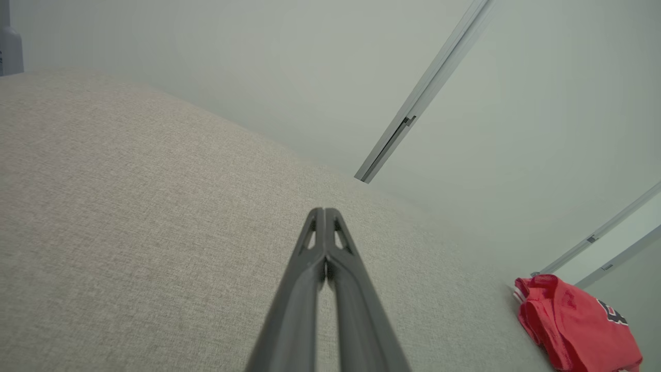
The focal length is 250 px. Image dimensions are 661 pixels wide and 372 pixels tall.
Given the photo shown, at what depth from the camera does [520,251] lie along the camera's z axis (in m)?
1.017

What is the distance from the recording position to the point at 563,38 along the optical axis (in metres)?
0.622

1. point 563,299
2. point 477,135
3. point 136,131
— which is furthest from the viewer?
point 477,135

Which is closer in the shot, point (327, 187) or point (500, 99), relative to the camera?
point (327, 187)

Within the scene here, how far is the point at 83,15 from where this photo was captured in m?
0.553

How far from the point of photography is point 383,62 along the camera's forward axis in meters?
0.639

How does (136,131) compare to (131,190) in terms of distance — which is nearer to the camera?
(131,190)

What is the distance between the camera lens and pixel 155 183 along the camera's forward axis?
0.243 meters

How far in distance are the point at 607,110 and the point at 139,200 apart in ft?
3.746

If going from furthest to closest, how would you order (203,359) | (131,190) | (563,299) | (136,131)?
(563,299)
(136,131)
(131,190)
(203,359)

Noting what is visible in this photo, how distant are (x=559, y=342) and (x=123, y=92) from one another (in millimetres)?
711

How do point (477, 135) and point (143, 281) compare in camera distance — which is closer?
point (143, 281)

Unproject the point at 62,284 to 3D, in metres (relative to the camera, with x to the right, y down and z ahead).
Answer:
(-0.164, 0.065, 0.148)

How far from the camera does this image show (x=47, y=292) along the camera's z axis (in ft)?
0.465

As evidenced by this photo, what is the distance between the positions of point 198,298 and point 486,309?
1.218 ft

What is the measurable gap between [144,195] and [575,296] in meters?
0.604

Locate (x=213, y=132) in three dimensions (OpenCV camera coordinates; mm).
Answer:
(-176, -73, 384)

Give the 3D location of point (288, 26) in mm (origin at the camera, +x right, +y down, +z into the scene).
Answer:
(-93, -361, 589)

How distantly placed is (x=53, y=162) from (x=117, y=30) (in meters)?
0.564

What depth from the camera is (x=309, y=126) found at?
0.714 metres

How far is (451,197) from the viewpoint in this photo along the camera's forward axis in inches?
34.67

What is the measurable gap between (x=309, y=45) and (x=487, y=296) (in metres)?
0.624

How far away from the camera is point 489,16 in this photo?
600 millimetres
